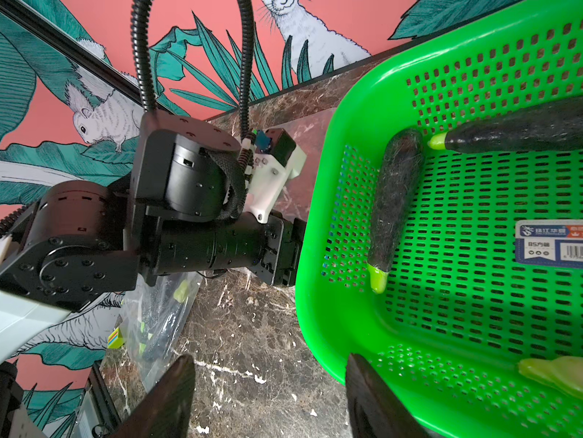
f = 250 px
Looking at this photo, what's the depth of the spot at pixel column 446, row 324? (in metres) 0.236 metres.
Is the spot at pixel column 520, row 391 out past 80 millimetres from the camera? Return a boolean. True
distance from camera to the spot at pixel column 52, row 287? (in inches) 5.1 inches.
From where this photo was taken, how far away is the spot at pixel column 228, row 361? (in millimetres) 367 millimetres.
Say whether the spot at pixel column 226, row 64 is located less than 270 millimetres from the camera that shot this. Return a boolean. False
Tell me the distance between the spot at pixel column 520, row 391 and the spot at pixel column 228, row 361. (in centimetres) 33.0 centimetres.
